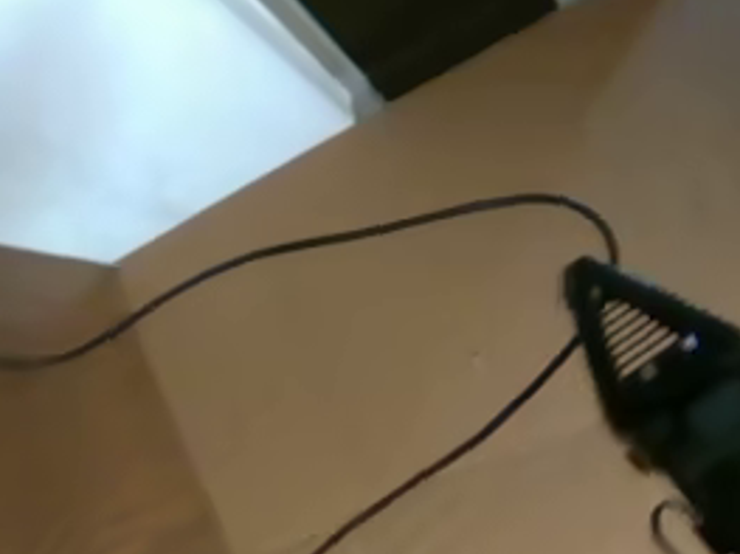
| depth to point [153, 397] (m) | 1.083 |
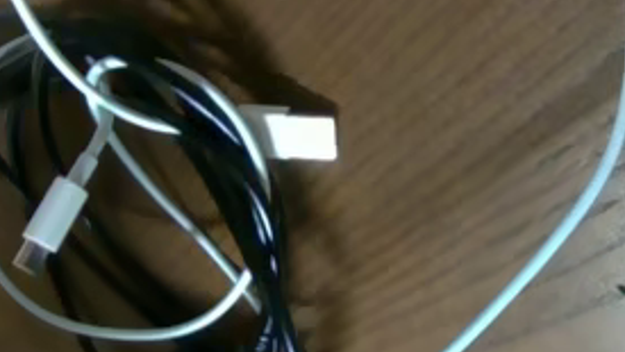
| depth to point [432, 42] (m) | 0.175 |
